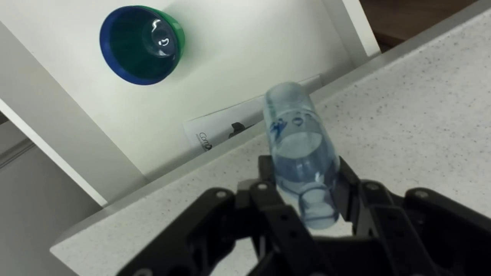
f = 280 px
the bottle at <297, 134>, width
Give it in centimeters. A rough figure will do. 3 centimeters, roughly.
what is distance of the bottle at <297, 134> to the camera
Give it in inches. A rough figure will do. 6 inches, roughly.
